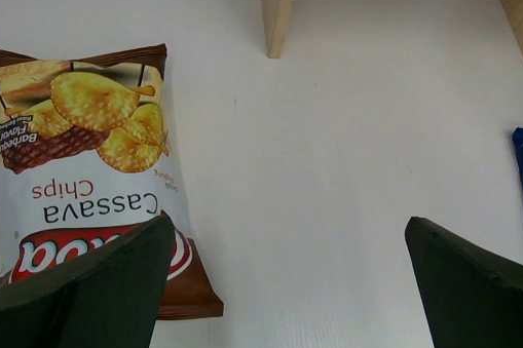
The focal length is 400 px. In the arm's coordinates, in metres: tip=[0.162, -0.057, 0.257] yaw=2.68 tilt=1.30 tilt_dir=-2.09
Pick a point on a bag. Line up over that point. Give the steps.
Bag: pixel (85, 170)
Where the gripper would land: (244, 306)
Gap right in the picture: about -0.138 m
Gap up in the picture: about 0.091 m
Picture right, in the arm's axes = (cos(yaw), sin(yaw)) = (cos(2.68), sin(2.68)) = (-0.895, 0.445)
Picture up, in the arm's axes = (-sin(yaw), cos(yaw)) = (-0.445, -0.895)
Move = gap right * picture right + gap up * picture up = -0.138 * (-0.895, 0.445) + 0.091 * (-0.445, -0.895) = (0.083, -0.143) m
Target = tip + move = (0.162, -0.057) + (0.083, -0.143) = (0.245, -0.200) m
Length of the move = sqrt(0.083^2 + (-0.143)^2) = 0.165 m
Lined up before the move (within 0.02 m)? 0.165 >= 0.02, so no
